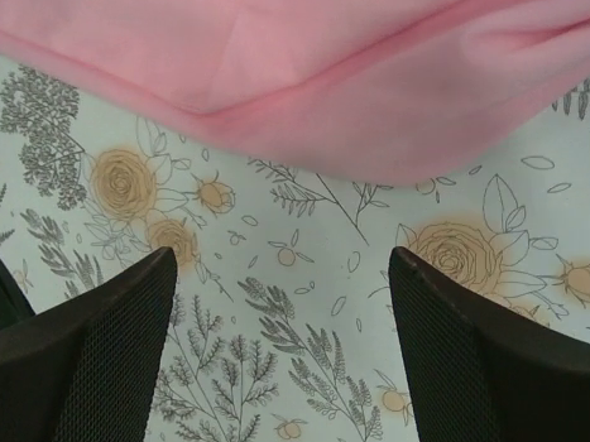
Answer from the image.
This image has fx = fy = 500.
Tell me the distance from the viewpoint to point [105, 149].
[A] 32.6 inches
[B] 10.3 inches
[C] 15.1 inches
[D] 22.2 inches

B

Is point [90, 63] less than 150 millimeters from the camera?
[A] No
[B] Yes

A

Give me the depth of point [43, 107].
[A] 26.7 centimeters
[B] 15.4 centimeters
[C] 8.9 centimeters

A

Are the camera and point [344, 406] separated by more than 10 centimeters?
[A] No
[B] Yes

B

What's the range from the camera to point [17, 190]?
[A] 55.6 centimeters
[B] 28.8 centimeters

B

